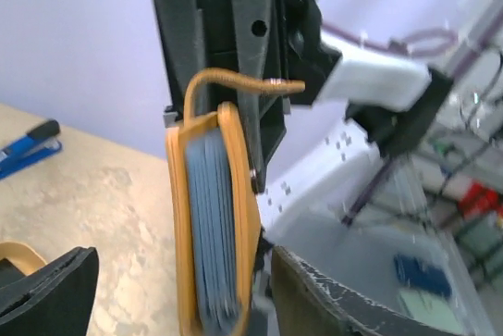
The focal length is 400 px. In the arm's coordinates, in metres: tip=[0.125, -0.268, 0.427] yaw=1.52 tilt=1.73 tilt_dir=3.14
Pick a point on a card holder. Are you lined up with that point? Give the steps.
Card holder: at (211, 232)
Going straight down, the gripper lands at: (183, 256)
Error right in the picture ≈ 0.002 m
Error up in the picture ≈ -0.015 m (as if seen from straight overhead; perspective puts the point's pixel above the landing spot)
Picture right, in the arm's axes = (cos(yaw), sin(yaw)) = (cos(1.52), sin(1.52)) = (0.051, 0.999)
Picture up, in the arm's axes = (-sin(yaw), cos(yaw)) = (-0.999, 0.051)
Move = error right × picture right + error up × picture up = 0.002 × (0.051, 0.999) + (-0.015) × (-0.999, 0.051) = (0.015, 0.001) m
New position = tip + move = (0.125, -0.268) + (0.015, 0.001) = (0.140, -0.267) m
Distance to move = √(0.015² + 0.001²) = 0.015 m
Lined up (within 0.02 m)? 0.015 < 0.02, so yes
